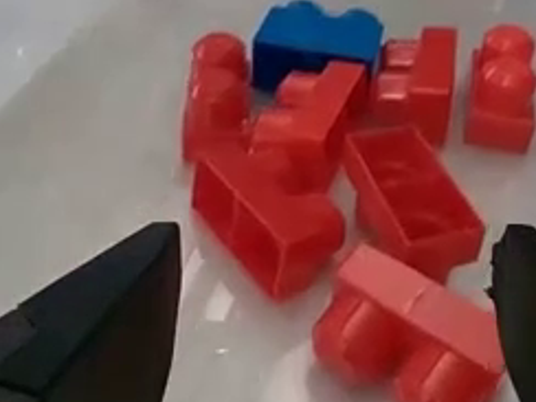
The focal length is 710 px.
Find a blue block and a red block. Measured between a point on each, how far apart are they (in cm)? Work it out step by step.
Blue block: at (308, 38), depth ≈ 36.8 cm
Red block: at (405, 332), depth ≈ 23.7 cm
Gap in the image plane ≈ 11.8 cm
Depth gap = 36.8 - 23.7 = 13.1 cm
Straight-line distance = √(gap in the image plane² + depth gap²) = √(11.8² + 13.1²) = 17.6 cm
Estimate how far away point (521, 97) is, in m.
0.332
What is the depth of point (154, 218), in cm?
31.2
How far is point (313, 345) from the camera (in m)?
0.248
